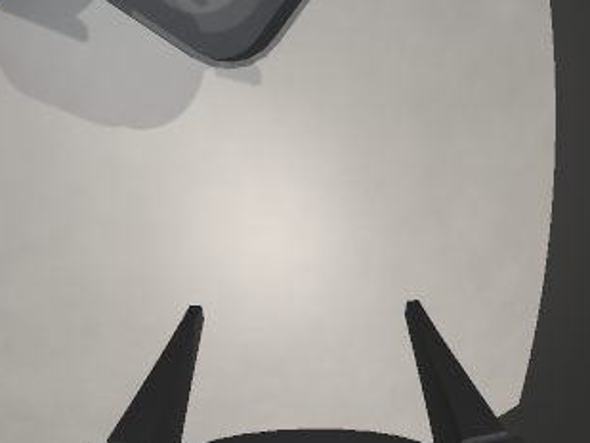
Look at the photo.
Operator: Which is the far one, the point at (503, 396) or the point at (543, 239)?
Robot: The point at (503, 396).
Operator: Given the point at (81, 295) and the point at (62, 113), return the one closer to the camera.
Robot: The point at (62, 113).
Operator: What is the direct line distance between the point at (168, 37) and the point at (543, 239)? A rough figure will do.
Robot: 0.40 meters.
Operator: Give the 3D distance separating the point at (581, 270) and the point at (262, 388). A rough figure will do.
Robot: 1.86 meters.
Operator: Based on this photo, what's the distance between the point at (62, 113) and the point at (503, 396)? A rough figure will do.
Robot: 0.58 meters.
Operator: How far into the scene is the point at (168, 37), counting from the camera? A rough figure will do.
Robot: 0.19 meters.
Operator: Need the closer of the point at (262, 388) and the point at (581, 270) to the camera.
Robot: The point at (262, 388).
